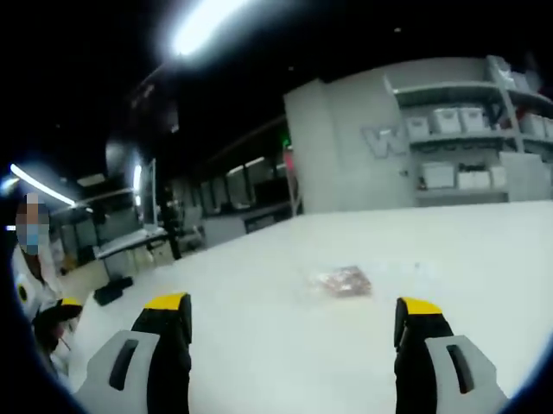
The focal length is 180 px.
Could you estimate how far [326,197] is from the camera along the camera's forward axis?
273.6 cm

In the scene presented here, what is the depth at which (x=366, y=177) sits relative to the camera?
234.1 centimetres

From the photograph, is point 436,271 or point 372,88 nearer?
point 436,271

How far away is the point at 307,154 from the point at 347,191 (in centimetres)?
86.9

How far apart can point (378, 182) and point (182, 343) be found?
259.1 cm

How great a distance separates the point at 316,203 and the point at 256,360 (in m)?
2.726

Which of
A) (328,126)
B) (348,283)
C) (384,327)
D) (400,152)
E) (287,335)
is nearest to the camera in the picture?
(384,327)

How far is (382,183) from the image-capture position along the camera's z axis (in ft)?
7.304

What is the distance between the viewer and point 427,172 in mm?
1668

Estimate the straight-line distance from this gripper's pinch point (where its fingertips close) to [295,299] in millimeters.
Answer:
184

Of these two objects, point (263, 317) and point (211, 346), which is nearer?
point (211, 346)

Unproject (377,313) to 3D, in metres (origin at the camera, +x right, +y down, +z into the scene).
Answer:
(0.123, 0.137, 0.203)

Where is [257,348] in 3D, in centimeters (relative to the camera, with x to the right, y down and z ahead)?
(-3.9, 17.1, 18.6)

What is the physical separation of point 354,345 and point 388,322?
56mm

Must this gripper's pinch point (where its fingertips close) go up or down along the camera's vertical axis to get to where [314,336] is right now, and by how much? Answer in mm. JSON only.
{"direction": "down", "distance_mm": 100}

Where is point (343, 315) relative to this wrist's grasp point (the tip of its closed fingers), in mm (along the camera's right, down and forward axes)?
(67, 87, 94)

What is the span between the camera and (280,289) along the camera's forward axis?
33.1 cm

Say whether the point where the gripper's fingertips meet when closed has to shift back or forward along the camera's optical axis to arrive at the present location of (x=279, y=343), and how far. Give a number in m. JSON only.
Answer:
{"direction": "forward", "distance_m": 0.063}

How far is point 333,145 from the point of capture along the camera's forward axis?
255.9cm

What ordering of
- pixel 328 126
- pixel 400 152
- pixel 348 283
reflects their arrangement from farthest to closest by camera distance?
pixel 328 126 > pixel 400 152 > pixel 348 283

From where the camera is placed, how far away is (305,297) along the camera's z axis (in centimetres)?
28.7

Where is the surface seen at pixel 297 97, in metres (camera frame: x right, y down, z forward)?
(0.170, -1.958, 2.632)

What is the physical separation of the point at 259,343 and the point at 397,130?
269.1 cm

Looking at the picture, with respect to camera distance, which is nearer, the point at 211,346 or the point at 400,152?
the point at 211,346

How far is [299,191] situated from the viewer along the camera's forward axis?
9.665 feet

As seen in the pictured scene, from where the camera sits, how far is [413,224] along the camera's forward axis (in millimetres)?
506

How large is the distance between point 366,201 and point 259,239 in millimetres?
2066
